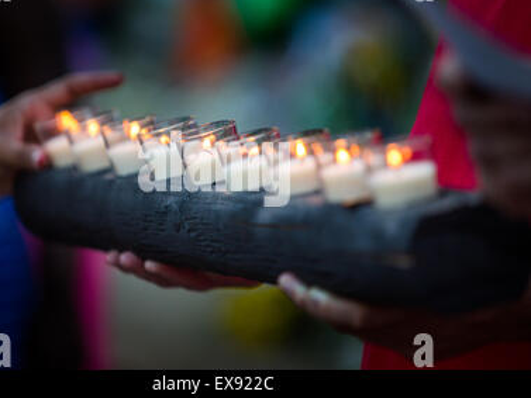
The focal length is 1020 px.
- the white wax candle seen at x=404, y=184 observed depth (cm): 69
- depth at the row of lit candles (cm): 80
